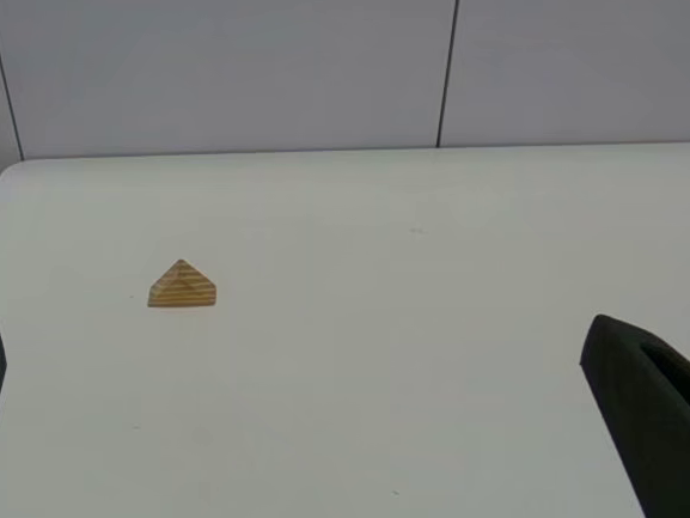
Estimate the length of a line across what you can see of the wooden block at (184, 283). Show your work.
Real span ≈ 4.3 cm
Endpoints: (153, 283), (213, 283)
Span in the image = 213 − 153 = 60 px
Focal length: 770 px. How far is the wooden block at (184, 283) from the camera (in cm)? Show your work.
Distance from the camera = focal length × real span / span in the image = 770 × 4.3 / 60 = 55.2 cm
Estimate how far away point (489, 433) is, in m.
0.446
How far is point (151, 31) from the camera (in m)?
0.661
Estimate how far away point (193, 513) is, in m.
0.406
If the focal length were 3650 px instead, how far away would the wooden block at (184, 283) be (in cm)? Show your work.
Distance from the camera = focal length × real span / span in the image = 3650 × 4.3 / 60 = 261.6 cm
